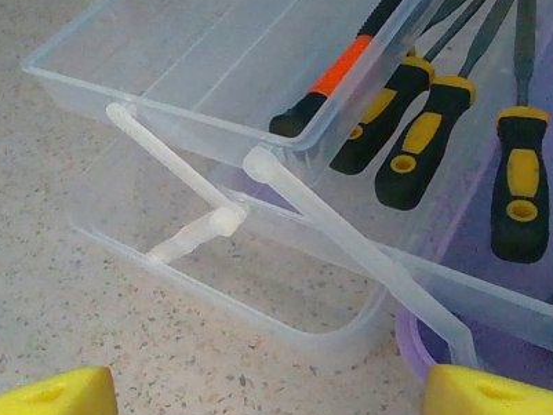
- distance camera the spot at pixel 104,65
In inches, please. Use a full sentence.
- Seen from the camera, the spot at pixel 104,65 lies at a depth of 8.5 in.
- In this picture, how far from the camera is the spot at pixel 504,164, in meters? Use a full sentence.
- In this image, the depth of the spot at pixel 504,164 is roughly 0.172 m.
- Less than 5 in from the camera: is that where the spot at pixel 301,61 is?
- no
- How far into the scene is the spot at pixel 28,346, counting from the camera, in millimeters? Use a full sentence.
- The range from the camera to the spot at pixel 28,346 is 272 mm.
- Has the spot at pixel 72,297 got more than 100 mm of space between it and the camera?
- yes
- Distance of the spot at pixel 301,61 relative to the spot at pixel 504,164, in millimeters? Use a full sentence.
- Between the spot at pixel 504,164 and the spot at pixel 301,61, the distance is 87 mm.
